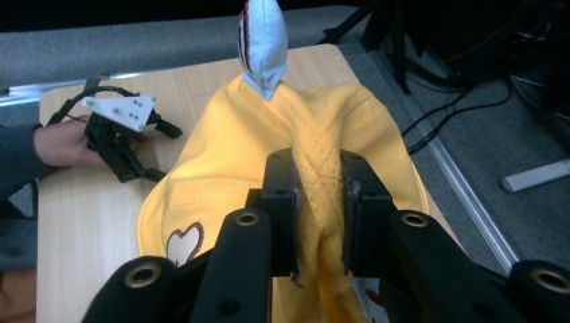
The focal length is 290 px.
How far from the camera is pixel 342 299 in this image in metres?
0.093

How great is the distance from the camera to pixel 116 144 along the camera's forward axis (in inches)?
15.72

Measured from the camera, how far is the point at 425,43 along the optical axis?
153.0 cm

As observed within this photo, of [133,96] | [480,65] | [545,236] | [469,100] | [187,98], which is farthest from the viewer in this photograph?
[469,100]

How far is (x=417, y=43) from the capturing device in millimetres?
1580

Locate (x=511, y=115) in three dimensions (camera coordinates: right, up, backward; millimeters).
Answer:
(1190, 247, -1512)

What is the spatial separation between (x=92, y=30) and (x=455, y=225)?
6.239ft

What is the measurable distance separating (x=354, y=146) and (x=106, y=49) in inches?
64.48

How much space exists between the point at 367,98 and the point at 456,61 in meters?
1.577

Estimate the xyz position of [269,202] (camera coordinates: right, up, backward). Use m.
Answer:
(-0.004, -0.011, -0.079)

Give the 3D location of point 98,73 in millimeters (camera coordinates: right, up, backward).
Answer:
(-852, 409, -1334)

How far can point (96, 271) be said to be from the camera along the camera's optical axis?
0.392 meters

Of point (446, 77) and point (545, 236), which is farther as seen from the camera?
point (446, 77)

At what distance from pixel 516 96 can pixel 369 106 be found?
1916 mm

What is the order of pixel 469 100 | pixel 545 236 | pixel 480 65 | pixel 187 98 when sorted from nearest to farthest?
pixel 187 98, pixel 545 236, pixel 480 65, pixel 469 100

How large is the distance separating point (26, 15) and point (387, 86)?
5.624 ft

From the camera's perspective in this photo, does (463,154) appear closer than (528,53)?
Yes

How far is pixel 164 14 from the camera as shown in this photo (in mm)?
1464

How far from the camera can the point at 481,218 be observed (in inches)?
46.77

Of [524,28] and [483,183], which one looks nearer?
[483,183]

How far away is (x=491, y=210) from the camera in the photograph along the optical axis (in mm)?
1216

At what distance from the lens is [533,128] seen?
1484mm

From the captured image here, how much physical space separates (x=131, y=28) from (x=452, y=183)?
1.712 metres
